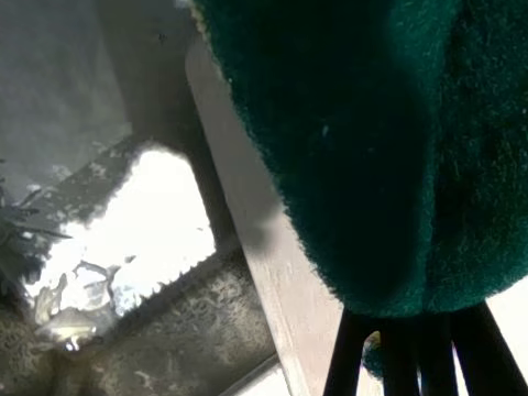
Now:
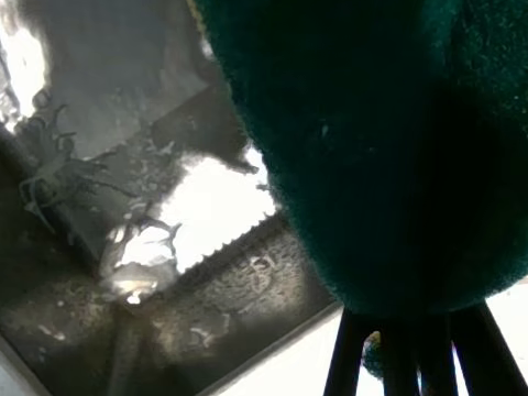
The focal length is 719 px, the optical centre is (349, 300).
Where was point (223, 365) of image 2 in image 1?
out of view
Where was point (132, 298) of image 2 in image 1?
[70, 345]
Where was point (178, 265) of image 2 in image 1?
[117, 308]
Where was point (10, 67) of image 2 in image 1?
out of view
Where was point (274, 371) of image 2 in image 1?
out of view
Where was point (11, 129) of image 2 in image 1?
out of view
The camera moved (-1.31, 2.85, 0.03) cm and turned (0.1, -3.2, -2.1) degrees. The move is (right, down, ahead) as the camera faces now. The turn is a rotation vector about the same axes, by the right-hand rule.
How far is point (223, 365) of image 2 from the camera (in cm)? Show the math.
In image 1: out of view, so can't triangulate
Estimated depth ~ 37.9 cm
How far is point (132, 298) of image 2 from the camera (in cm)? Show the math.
In image 1: (70, 345)
Lens distortion: small
Corrected for the turn = (70, 345) rotated by (-0.1, 3.2, 2.1) degrees = (114, 336)
Shift in y = 336 - 298 = 38 px
Pixels from centre = 336 - 300 = 36 px
Depth = (focal length * move down - pixels from centre * move ahead) / shift = (719 * 2.85 - 36 * 0.03) / 38 = (2049.15 - 1.08) / 38 = 2048.07 / 38 = 53.9 cm
